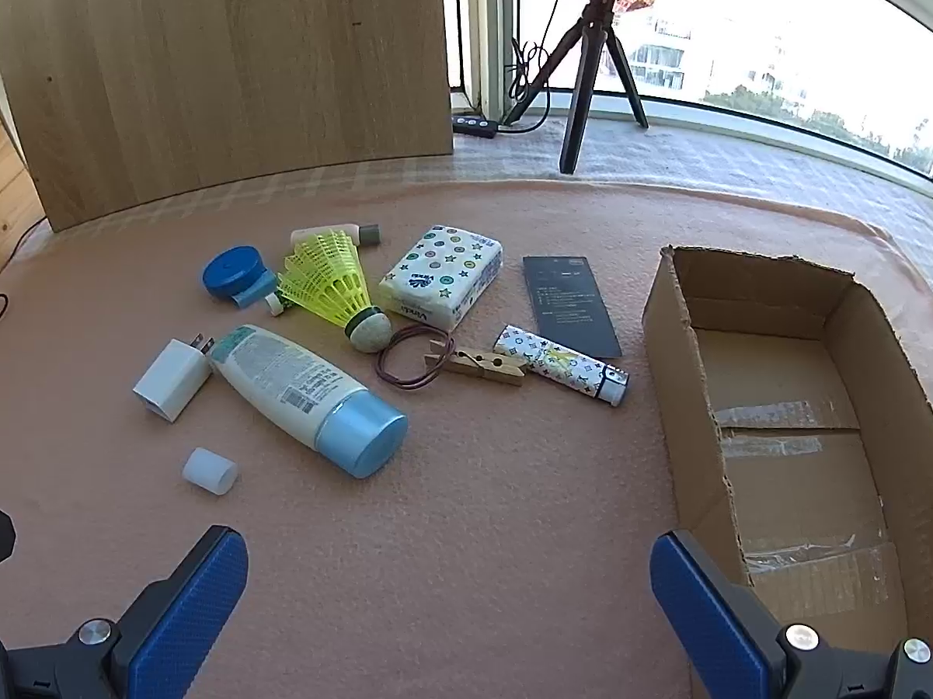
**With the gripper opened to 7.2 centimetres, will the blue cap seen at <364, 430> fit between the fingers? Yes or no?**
yes

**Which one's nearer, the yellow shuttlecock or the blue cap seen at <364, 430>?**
the blue cap

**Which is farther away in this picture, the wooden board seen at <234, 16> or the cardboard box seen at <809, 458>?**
the wooden board

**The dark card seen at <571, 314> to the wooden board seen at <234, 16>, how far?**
43 centimetres

